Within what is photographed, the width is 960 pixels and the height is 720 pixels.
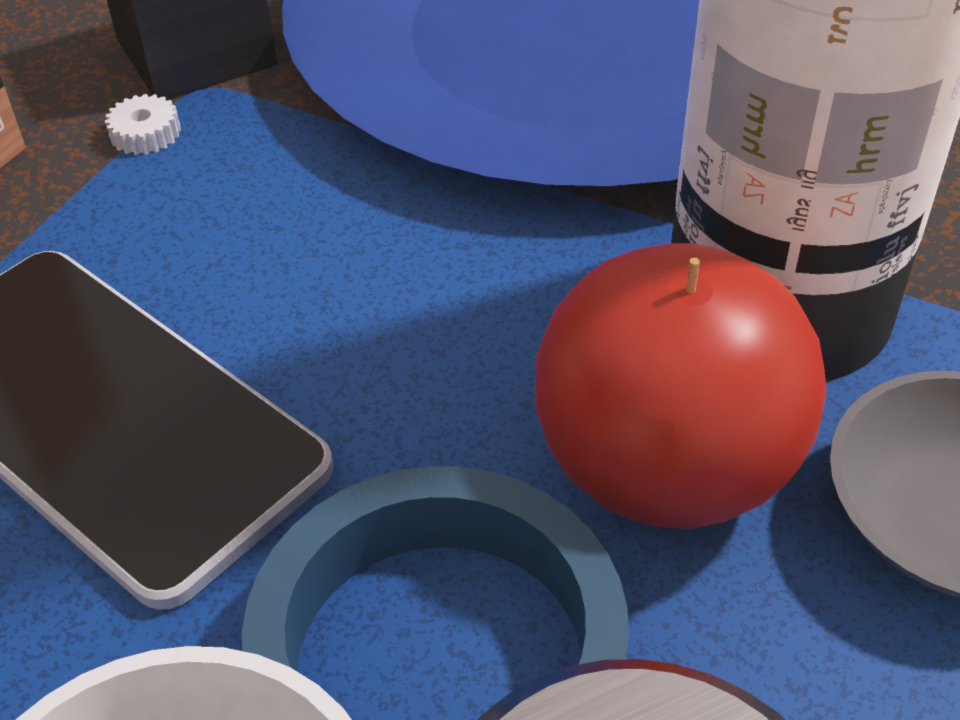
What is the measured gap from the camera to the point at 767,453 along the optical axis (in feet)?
1.071

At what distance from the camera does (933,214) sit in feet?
1.508

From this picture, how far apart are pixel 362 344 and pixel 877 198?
0.168 m

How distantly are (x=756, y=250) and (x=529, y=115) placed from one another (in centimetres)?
15.4

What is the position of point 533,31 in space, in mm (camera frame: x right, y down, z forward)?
(22, -138, 536)

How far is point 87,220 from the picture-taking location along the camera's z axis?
46.6 centimetres

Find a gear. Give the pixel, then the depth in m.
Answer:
[143, 124], 0.490 m

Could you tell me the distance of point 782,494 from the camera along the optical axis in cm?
37.6

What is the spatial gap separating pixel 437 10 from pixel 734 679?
32.7cm

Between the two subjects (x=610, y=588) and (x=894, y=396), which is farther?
(x=894, y=396)

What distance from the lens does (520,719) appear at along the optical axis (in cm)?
19.8

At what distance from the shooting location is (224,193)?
0.475 meters

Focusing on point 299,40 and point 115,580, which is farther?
point 299,40

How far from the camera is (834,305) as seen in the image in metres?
0.380

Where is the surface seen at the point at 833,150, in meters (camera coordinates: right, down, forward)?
(0.093, -0.055, 0.337)

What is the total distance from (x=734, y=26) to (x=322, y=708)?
8.13 inches

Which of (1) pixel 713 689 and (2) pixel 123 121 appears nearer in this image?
(1) pixel 713 689

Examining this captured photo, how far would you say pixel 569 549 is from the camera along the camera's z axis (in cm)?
33.6
